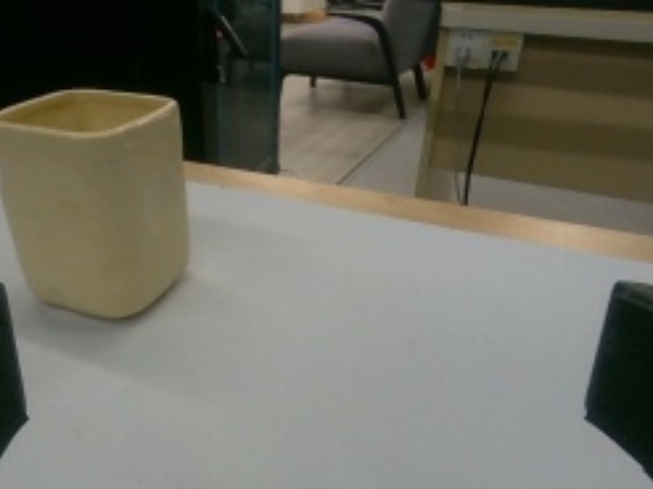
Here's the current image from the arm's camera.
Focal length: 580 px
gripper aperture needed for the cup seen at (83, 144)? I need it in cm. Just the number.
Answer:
9.7
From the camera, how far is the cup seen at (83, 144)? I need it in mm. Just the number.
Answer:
273
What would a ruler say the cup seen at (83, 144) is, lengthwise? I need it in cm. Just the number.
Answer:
13.9
